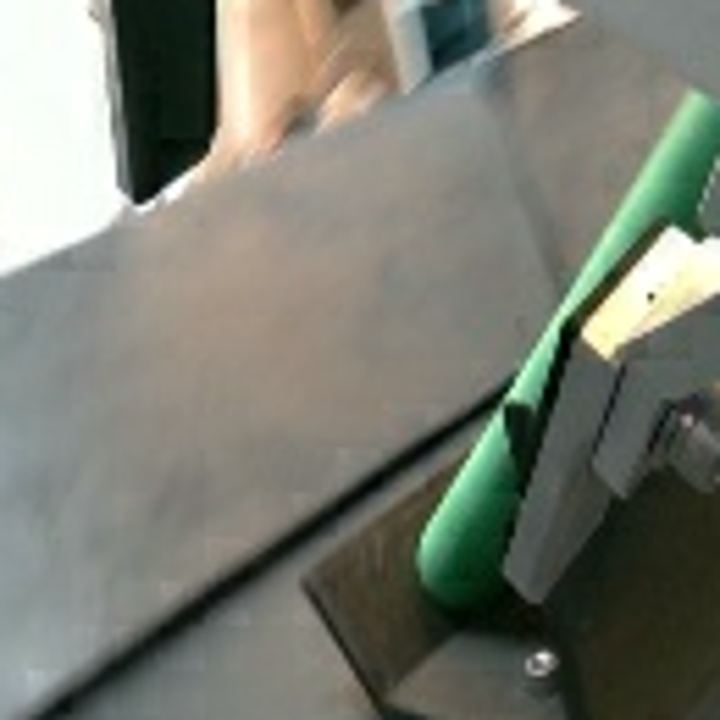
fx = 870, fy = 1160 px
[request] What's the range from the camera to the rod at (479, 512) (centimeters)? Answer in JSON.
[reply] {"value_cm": 25.9}
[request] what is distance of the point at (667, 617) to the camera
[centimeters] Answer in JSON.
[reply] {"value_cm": 21.9}
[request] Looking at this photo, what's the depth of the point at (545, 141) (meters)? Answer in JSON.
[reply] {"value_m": 0.644}
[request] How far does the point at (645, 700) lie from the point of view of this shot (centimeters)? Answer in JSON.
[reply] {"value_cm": 21.2}
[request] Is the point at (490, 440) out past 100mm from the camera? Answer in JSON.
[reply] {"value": true}
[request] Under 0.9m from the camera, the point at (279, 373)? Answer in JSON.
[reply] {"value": true}
